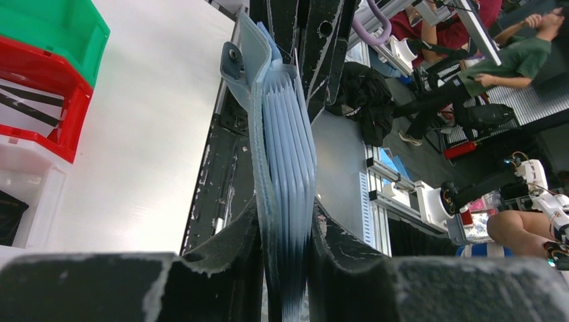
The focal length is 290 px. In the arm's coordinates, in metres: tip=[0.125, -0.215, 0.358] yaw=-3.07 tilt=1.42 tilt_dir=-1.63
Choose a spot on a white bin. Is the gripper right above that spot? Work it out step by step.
White bin: pixel (34, 170)
Where the gripper would land: (126, 271)
Error right in the image ≈ -0.134 m
Error up in the image ≈ 0.104 m
Image right, in the arm's axes = (cos(yaw), sin(yaw)) = (cos(-3.07), sin(-3.07)) = (-0.997, -0.072)
Image up, in the arm's axes = (-sin(yaw), cos(yaw)) = (0.072, -0.997)
Move = error right × image right + error up × image up = -0.134 × (-0.997, -0.072) + 0.104 × (0.072, -0.997) = (0.141, -0.094) m
New position = tip + move = (0.125, -0.215) + (0.141, -0.094) = (0.266, -0.309) m
Distance to move = √(0.141² + (-0.094)²) = 0.169 m
Lined up (within 0.02 m)? 0.169 ≥ 0.02, so no
